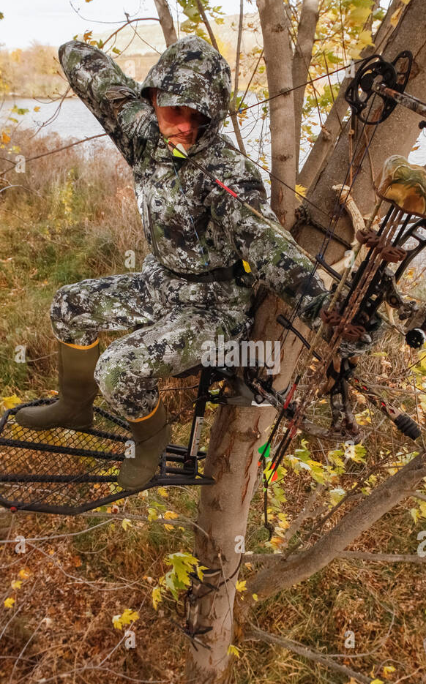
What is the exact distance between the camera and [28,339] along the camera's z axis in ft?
23.2

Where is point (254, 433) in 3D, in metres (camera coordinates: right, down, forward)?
(0.20, 0.45, 2.48)

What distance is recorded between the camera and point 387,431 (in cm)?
395

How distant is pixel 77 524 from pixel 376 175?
4.70m

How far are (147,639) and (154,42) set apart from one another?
624 centimetres

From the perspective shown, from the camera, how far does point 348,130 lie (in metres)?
2.05

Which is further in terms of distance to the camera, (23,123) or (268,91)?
(23,123)

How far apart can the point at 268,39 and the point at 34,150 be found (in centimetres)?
1030

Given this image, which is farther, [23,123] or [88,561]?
[23,123]

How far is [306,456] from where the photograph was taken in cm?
349

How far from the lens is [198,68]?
1929 mm

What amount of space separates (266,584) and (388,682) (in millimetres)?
1733

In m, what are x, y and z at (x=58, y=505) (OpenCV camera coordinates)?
(-0.61, 0.65, 2.05)

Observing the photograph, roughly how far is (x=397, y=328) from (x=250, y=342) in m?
0.90

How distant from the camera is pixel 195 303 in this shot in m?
2.12

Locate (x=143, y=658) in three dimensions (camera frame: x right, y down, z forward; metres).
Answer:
(-0.64, 2.92, 4.60)

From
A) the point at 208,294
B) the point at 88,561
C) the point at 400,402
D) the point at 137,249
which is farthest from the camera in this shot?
the point at 137,249

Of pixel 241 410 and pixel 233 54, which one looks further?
pixel 233 54

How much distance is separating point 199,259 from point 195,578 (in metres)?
2.17

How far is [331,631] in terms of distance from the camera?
4.73m

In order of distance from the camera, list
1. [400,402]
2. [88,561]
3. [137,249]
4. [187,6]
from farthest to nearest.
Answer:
[137,249], [88,561], [400,402], [187,6]

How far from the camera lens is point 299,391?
2.07 metres

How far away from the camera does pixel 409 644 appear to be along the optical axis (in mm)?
4625
